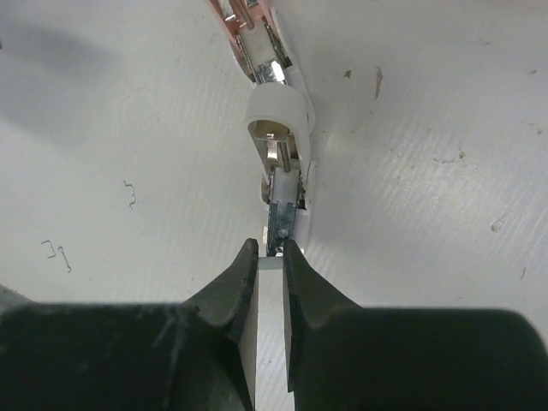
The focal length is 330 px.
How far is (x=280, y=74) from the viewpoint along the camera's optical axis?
0.543 ft

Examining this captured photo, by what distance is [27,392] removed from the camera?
1.13 inches

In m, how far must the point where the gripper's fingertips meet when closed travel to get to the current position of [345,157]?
0.070

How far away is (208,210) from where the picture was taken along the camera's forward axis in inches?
8.29

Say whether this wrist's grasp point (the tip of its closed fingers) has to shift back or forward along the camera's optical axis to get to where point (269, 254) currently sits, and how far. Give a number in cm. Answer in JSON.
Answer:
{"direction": "forward", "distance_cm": 4.1}

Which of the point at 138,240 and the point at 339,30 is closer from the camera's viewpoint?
the point at 339,30

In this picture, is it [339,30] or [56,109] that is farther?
[56,109]

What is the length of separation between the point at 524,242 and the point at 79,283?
29.1 centimetres

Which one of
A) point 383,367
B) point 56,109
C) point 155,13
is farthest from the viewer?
point 56,109

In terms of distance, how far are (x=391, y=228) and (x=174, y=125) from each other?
0.142m

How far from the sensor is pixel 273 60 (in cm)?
16.5

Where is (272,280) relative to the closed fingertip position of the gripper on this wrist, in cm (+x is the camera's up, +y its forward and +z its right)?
(-2.8, 6.2, 0.0)

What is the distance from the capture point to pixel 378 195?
18.5 centimetres

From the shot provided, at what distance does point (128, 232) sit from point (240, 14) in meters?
0.155

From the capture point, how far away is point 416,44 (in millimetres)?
165

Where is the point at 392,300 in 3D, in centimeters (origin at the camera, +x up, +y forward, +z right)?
(-5.5, 19.7, 6.9)

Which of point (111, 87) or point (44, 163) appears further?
point (44, 163)

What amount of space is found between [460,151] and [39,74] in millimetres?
261

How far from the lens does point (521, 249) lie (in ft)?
0.573

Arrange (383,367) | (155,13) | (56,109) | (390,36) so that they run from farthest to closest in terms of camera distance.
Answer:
(56,109), (155,13), (390,36), (383,367)

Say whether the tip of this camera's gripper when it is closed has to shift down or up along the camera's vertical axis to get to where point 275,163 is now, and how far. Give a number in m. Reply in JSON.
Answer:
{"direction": "up", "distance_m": 0.039}

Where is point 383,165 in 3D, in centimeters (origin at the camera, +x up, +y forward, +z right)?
(2.3, 18.1, 5.9)

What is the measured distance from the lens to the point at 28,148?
9.10 inches

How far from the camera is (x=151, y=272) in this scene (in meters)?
0.231

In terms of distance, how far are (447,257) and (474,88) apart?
0.089 meters

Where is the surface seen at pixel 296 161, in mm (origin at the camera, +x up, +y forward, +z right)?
(22, 161, 10)

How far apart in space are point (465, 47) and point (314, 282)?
5.68 inches
